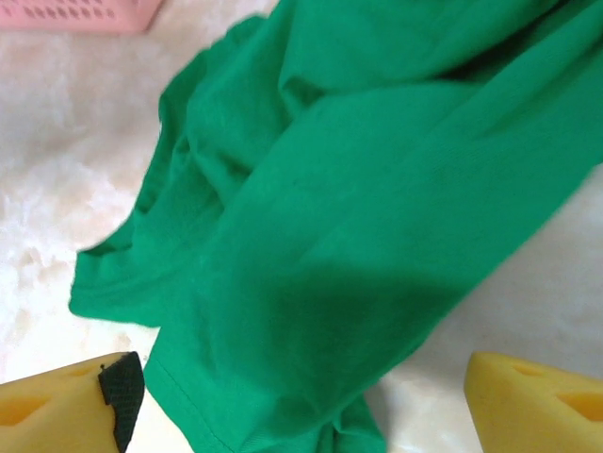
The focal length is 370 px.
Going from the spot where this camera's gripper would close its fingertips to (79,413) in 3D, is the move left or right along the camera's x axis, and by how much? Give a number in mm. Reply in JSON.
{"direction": "left", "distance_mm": 43}

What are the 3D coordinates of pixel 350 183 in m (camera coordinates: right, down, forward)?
(0.016, -0.015, 0.119)

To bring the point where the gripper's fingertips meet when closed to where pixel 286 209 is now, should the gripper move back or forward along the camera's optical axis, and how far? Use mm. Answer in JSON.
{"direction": "forward", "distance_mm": 39}

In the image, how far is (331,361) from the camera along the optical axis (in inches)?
4.54

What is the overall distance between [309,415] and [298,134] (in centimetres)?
9.9

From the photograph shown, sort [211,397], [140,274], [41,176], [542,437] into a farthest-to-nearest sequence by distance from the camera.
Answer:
[41,176], [140,274], [211,397], [542,437]

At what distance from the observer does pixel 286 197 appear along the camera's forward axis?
0.133 metres

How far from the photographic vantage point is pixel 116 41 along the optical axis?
0.320m

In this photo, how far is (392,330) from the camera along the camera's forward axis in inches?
4.18

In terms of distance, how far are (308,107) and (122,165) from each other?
174 millimetres

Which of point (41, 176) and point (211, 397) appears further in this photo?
point (41, 176)

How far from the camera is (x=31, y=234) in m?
0.265

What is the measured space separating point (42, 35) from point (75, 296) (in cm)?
29.3

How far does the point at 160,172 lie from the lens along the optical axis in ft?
0.698

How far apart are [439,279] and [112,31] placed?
351 mm

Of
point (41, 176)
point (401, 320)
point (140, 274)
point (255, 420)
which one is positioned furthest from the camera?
point (41, 176)

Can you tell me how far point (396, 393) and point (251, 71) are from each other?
157 mm

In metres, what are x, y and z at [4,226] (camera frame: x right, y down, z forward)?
(-0.224, -0.003, 0.276)

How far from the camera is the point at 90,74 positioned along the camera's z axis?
31.3 centimetres

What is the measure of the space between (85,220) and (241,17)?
192 millimetres

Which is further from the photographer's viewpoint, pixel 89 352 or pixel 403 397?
pixel 89 352

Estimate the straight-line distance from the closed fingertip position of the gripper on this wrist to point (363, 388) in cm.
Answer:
3.0

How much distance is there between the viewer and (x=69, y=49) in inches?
13.22

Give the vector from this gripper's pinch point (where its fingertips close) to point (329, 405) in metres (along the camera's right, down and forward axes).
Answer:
(0.008, 0.020, 0.024)

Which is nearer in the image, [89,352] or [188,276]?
[188,276]

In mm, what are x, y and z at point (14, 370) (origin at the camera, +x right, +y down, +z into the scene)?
(-178, 87, 227)

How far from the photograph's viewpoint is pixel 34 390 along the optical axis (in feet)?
0.234
